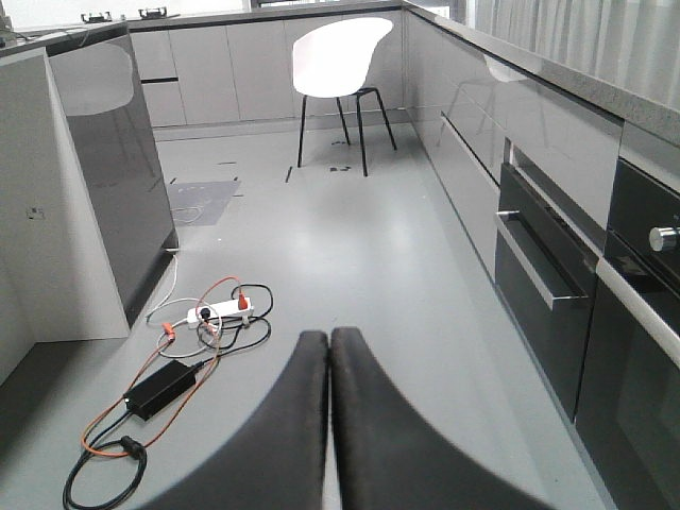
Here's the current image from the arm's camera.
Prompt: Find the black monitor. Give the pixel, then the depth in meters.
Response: Black monitor not visible

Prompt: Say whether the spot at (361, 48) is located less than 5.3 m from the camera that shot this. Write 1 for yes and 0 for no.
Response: 1

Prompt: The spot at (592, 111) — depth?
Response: Roughly 0.88 m

